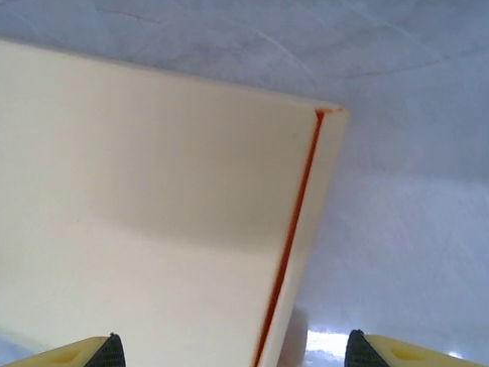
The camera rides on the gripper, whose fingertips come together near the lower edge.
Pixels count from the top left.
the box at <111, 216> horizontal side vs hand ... Left.
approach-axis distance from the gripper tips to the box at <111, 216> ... 1.5 in.
